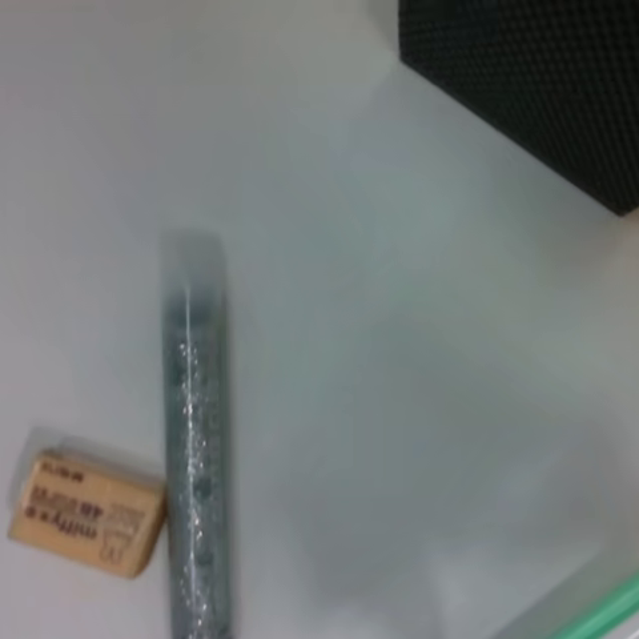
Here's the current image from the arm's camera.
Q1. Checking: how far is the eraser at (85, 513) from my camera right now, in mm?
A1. about 192 millimeters

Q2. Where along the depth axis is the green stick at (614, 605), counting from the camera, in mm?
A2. about 195 millimeters

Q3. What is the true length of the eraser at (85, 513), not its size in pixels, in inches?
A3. about 1.3 inches

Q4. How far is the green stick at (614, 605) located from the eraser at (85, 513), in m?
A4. about 0.127 meters

